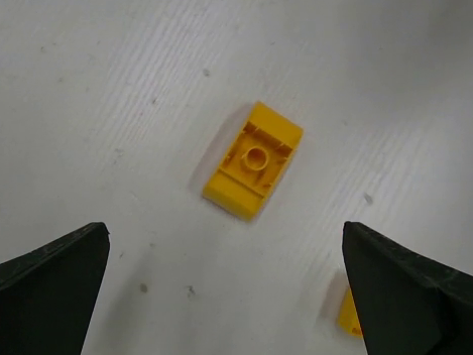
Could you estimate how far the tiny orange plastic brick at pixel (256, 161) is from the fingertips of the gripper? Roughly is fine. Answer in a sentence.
The Euclidean distance from the gripper fingertips to the tiny orange plastic brick at pixel (256, 161) is 76 millimeters.
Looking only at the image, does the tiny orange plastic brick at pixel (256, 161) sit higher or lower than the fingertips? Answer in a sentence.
The tiny orange plastic brick at pixel (256, 161) is higher in the image.
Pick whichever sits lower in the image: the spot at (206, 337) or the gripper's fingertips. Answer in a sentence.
The spot at (206, 337) is lower in the image.
